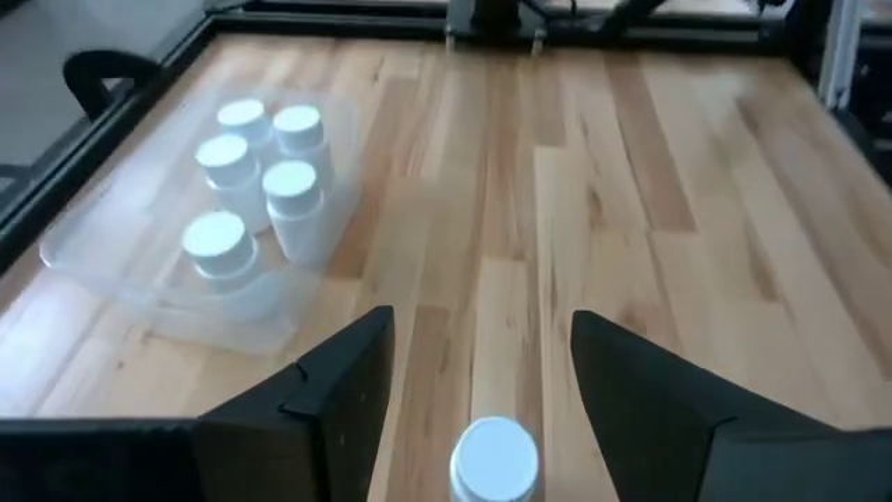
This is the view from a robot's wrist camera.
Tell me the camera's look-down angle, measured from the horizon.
51°

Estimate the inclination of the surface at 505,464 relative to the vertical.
86°

